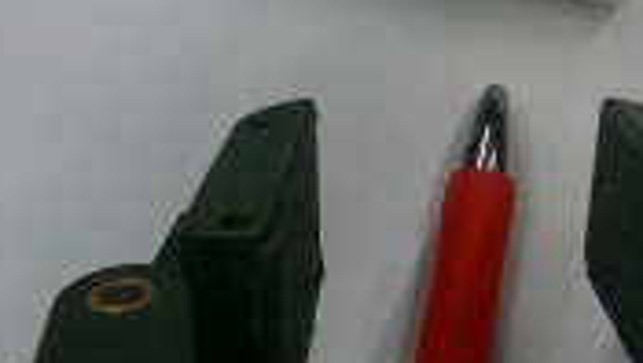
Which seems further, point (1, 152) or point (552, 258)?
point (1, 152)

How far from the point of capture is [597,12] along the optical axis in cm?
13.9

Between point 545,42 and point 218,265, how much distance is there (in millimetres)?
84

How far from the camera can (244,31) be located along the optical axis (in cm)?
14.9

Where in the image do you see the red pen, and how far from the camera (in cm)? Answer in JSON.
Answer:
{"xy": [450, 350], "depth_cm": 11.7}

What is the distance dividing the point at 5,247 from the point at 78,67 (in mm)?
35

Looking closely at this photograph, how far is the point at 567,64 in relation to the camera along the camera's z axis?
0.137 meters

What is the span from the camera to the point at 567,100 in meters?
0.135

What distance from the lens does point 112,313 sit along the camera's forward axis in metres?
0.076

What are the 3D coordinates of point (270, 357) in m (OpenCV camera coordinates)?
(-0.005, 0.018, 0.082)

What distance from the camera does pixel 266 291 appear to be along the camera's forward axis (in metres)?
0.080

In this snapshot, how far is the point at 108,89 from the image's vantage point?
15.0 cm

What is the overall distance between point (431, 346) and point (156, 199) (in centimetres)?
5.5

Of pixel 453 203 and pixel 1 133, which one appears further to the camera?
pixel 1 133

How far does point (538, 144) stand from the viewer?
5.27 inches

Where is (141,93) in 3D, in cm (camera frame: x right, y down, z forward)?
(-3.2, -1.6, 14.9)
